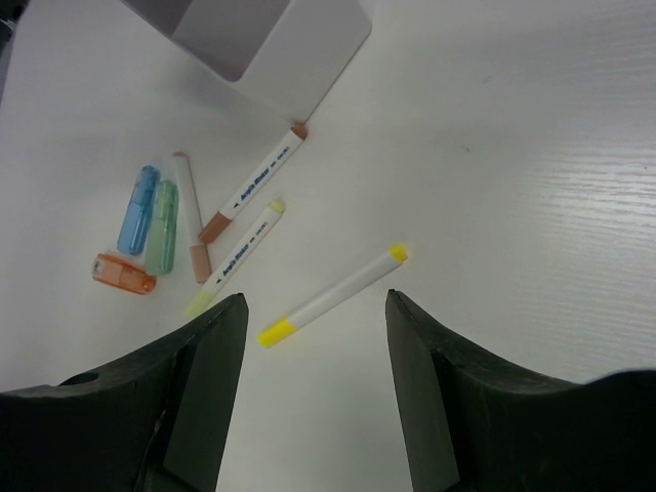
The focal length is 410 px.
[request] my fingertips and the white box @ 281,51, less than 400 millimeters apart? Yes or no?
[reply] yes
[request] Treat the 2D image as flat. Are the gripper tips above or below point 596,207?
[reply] below
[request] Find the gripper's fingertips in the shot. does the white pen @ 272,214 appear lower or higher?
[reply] higher
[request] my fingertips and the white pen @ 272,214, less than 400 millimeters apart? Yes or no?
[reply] yes
